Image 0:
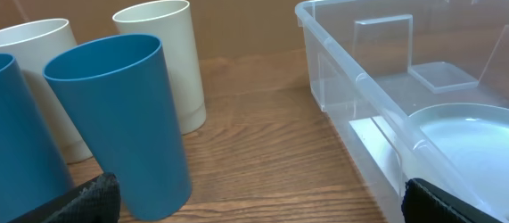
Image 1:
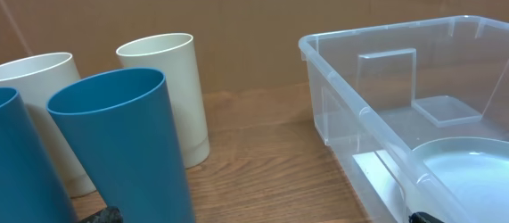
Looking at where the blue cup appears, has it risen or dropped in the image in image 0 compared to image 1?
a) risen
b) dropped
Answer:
a) risen
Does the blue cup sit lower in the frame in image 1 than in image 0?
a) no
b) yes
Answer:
b) yes
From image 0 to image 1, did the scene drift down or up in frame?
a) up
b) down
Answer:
b) down
